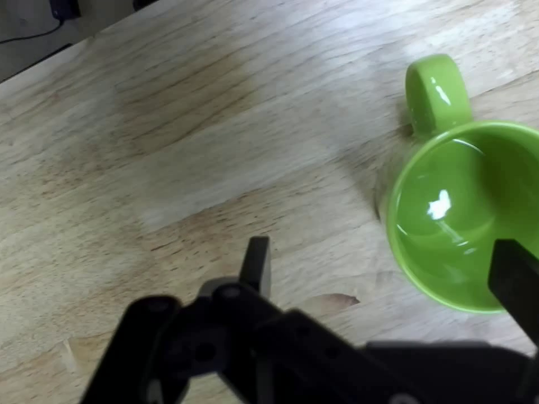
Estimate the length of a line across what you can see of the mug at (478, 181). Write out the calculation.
Physical size: about 8.0 cm
Edge pixels: (405, 274), (523, 125)
Apparent size = sqrt((523 - 405)^2 + (274 - 125)^2) = 190 px
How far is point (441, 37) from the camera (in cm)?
25.7
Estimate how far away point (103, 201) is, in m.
0.30
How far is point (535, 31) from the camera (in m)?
0.25
